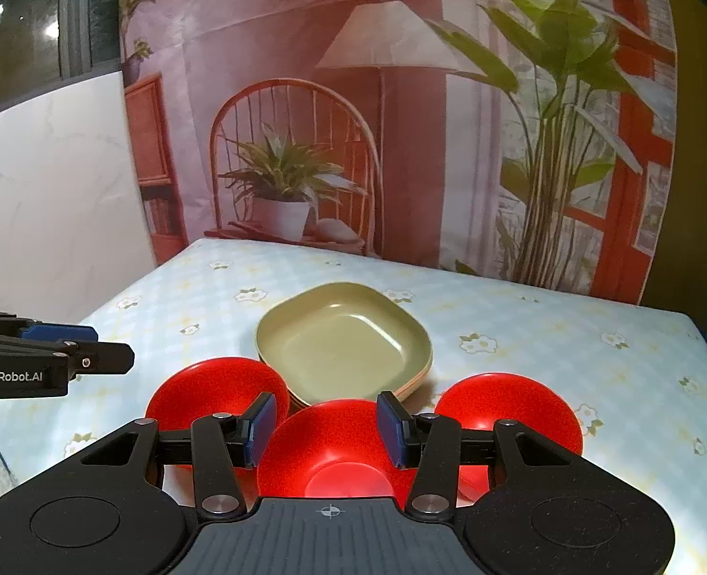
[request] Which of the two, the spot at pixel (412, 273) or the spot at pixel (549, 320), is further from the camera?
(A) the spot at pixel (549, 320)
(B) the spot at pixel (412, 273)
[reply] B
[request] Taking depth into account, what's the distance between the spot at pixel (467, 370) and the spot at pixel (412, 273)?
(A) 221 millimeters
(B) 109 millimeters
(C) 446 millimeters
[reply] A
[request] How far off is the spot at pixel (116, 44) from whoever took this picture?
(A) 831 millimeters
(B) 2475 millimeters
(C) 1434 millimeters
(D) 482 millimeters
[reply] A
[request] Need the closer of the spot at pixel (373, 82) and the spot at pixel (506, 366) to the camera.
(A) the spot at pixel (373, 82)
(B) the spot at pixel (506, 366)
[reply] B
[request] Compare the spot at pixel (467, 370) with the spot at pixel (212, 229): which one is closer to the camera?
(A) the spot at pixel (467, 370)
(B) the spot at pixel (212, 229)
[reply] A
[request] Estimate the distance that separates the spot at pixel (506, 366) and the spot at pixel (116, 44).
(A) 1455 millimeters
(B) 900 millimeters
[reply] A
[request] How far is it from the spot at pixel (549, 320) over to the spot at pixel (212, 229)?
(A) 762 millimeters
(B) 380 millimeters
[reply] A
